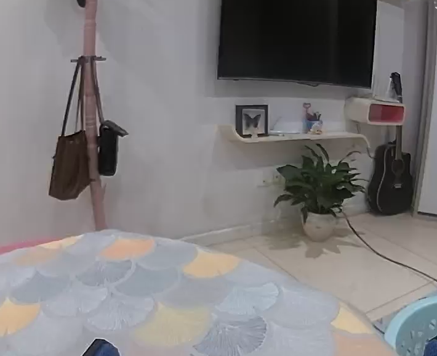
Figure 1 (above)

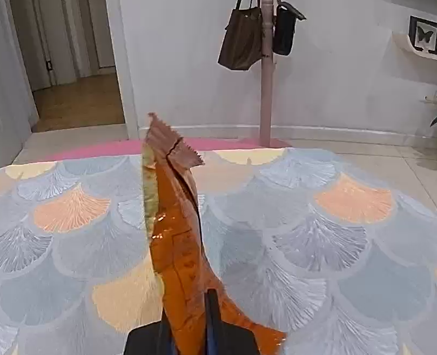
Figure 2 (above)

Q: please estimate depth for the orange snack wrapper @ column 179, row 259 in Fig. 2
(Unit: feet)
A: 0.3 ft
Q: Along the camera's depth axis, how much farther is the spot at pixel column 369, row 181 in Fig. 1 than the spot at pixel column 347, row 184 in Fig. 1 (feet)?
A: 1.8 ft
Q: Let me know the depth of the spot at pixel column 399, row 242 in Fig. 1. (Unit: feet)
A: 6.9 ft
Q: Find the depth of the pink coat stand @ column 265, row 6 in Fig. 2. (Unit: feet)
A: 3.9 ft
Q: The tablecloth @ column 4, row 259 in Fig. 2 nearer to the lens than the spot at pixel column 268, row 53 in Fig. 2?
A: yes
